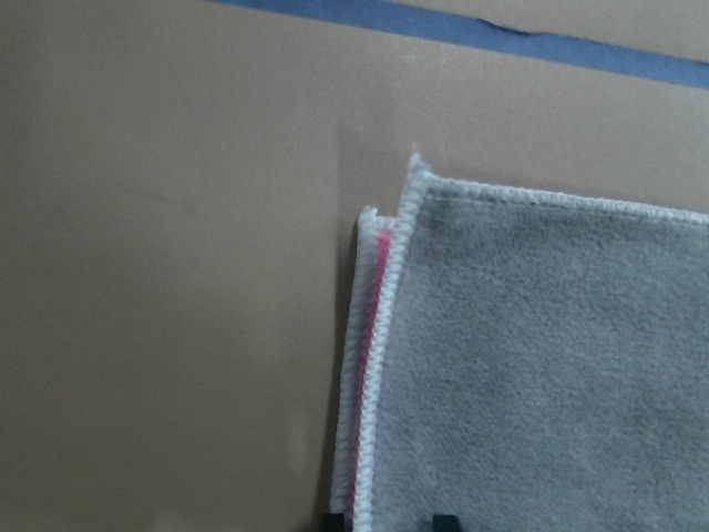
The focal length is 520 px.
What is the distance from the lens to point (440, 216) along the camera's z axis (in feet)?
0.55

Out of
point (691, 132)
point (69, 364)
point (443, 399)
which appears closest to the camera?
point (69, 364)

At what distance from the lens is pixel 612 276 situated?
0.18 m

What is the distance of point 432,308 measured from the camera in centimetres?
16.7

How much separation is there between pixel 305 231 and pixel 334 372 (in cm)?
4.6

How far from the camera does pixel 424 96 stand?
0.17m

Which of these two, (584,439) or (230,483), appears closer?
(230,483)

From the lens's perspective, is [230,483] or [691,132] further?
[691,132]

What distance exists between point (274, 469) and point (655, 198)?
0.540ft

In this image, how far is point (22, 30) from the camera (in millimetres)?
145

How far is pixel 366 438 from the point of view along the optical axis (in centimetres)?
15.9

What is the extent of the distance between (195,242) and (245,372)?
4.2 cm

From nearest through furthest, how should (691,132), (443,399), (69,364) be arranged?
1. (69,364)
2. (443,399)
3. (691,132)

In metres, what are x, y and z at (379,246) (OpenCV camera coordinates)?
(0.008, -0.007, 0.163)

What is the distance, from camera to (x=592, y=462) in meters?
0.18

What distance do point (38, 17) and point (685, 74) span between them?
22.1 cm

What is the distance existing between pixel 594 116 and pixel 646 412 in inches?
4.23

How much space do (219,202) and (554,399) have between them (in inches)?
5.03

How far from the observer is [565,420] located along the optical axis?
17.6cm

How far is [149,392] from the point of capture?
0.493ft

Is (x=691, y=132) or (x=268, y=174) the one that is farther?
(x=691, y=132)

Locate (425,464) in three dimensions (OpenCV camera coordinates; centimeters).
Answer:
(2.3, 6.2, 16.4)

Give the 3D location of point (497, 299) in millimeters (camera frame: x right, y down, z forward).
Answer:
(47, 10, 171)
